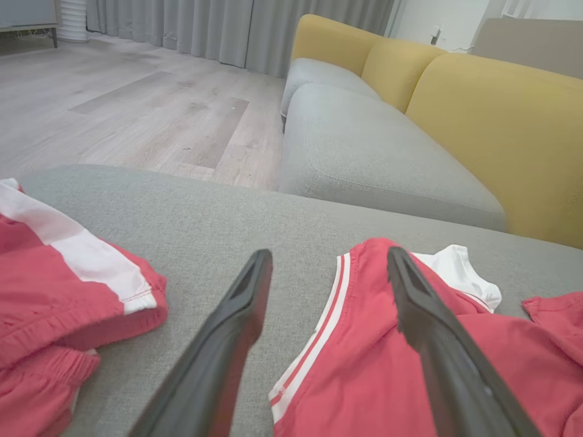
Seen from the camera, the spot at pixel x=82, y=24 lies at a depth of 2.71 metres.
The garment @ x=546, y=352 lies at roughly 0.21 metres from the camera.
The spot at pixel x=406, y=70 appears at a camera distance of 1.61 metres.
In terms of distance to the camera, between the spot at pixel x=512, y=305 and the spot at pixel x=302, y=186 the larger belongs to the spot at pixel x=302, y=186.
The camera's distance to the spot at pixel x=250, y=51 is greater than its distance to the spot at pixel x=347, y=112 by 2.37 metres.
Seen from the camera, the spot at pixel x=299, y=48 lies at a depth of 2.63 metres.
